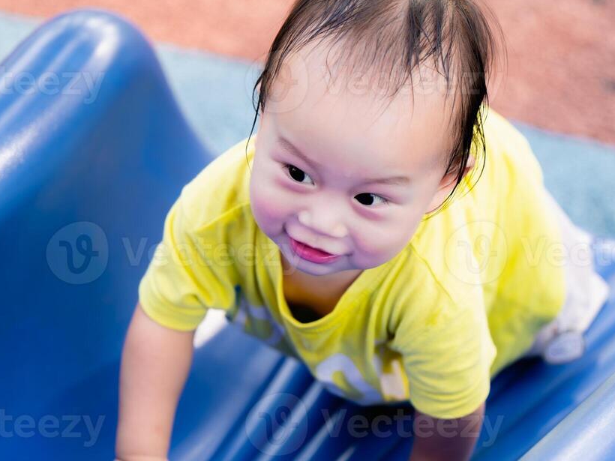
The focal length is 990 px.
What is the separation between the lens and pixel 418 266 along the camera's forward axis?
0.71m

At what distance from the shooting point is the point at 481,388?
2.41 ft

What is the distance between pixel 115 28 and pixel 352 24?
1.47 ft

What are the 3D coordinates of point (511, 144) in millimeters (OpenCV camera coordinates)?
(170, -71, 825)

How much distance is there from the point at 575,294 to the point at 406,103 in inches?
17.4

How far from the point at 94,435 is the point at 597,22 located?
4.49ft

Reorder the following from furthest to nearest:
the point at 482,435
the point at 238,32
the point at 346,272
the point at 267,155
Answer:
1. the point at 238,32
2. the point at 482,435
3. the point at 346,272
4. the point at 267,155

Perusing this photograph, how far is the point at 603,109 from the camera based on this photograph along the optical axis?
1.69m

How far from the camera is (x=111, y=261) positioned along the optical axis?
957 millimetres

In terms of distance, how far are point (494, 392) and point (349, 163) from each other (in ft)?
1.49

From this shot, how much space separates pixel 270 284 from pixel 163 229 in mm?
278

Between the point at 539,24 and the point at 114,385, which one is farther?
the point at 539,24

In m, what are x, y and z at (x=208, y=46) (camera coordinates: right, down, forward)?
(-0.18, -0.33, 1.81)

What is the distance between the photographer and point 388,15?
597mm

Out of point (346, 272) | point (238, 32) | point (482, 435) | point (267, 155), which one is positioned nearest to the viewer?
point (267, 155)

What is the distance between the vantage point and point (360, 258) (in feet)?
2.09

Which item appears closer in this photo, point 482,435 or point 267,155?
point 267,155

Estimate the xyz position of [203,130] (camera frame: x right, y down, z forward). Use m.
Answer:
(-0.16, -0.16, 1.57)

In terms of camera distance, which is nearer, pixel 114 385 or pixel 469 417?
pixel 469 417

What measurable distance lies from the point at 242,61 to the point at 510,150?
102cm

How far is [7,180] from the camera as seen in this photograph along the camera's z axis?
33.9 inches

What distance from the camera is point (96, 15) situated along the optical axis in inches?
38.9

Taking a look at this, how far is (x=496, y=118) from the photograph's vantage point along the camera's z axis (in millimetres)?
861
